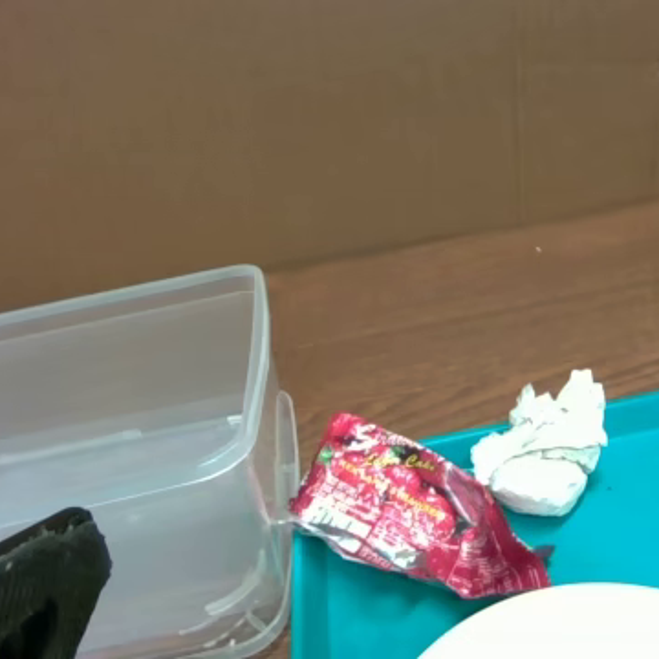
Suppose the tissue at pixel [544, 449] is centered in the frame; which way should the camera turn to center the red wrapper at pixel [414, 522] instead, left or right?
left
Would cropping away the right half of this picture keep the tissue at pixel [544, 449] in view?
no
